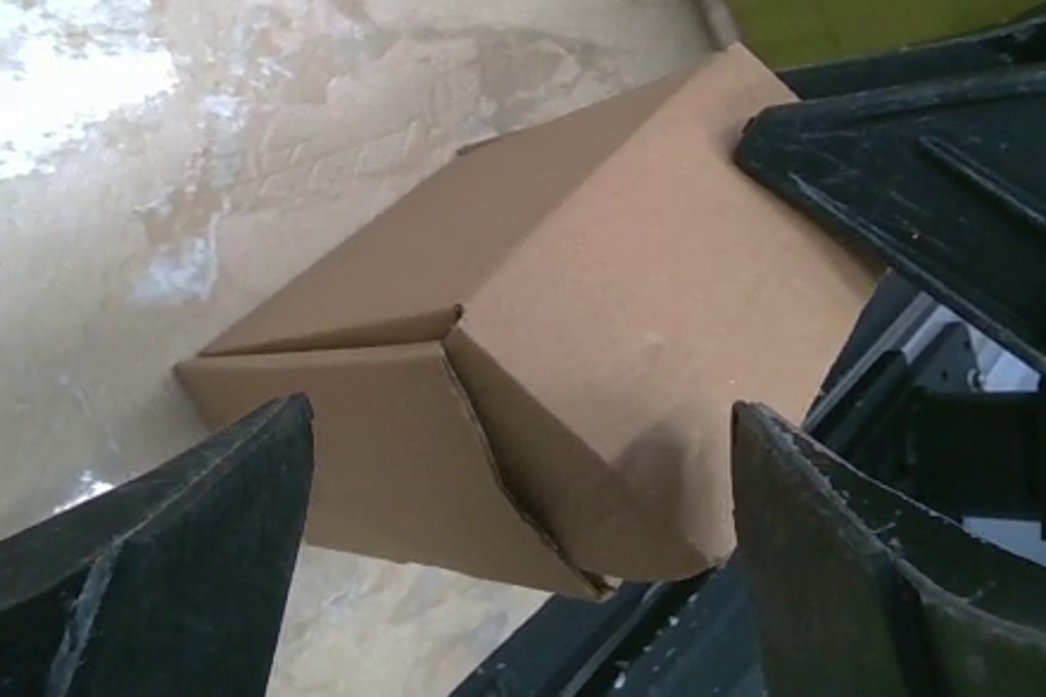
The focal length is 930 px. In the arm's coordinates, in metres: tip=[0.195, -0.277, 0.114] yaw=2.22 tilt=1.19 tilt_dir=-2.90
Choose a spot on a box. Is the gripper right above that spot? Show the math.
Box: at (524, 355)
Going straight down, the gripper lands at: (503, 422)
Error right in the picture: about 0.000 m
Error up in the picture: about 0.010 m
Picture right, in the arm's axes = (cos(yaw), sin(yaw)) = (cos(2.22), sin(2.22)) = (-0.605, 0.797)
Picture up, in the arm's axes = (-sin(yaw), cos(yaw)) = (-0.797, -0.605)
Move = error right * picture right + error up * picture up = 0.000 * (-0.605, 0.797) + 0.010 * (-0.797, -0.605) = (-0.008, -0.006) m
Goal = tip + move = (0.195, -0.277) + (-0.008, -0.006) = (0.187, -0.283) m
Length of the move = sqrt((-0.008)^2 + (-0.006)^2) = 0.010 m
Lined up (within 0.02 m)? 0.010 < 0.02, so yes
